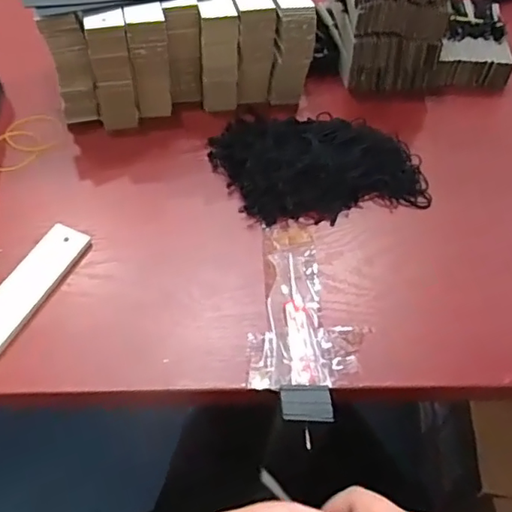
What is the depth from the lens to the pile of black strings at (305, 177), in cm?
49.6
